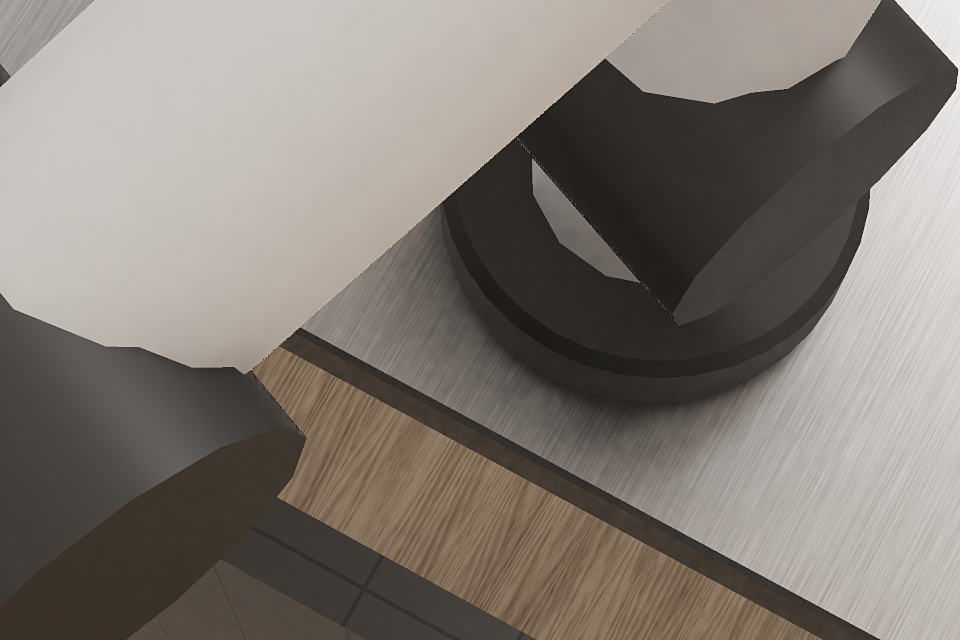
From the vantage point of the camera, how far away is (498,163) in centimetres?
73.5

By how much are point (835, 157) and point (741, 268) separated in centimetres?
4.7

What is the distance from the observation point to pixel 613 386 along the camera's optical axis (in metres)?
0.73

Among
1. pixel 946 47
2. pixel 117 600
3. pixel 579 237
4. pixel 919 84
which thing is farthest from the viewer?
pixel 946 47

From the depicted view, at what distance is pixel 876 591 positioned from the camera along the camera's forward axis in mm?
737

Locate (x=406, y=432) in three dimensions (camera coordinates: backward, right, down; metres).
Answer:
(-1.450, -0.042, 0.064)

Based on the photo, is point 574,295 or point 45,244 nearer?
point 45,244

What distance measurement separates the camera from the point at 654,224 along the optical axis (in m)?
0.62

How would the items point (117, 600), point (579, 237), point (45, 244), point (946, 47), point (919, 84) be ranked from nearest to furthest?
point (45, 244), point (117, 600), point (919, 84), point (579, 237), point (946, 47)

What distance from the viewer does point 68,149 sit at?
0.46 metres

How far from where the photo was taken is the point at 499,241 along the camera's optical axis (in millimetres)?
729

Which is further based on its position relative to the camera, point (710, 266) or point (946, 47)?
point (946, 47)

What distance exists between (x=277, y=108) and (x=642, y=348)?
0.28m

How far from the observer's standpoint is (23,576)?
1.466 ft

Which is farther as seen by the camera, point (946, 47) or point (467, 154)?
point (946, 47)

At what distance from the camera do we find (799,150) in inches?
23.58

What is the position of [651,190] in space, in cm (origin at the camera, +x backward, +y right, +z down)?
(-61.7, 4.1, -3.1)

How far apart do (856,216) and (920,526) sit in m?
0.09

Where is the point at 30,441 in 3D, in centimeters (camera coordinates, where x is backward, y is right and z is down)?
(-45.3, -7.9, 2.1)

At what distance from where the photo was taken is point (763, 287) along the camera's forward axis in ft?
2.38

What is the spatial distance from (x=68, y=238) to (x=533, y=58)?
0.294ft

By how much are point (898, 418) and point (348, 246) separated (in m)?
0.32

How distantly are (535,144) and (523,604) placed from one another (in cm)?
80.6
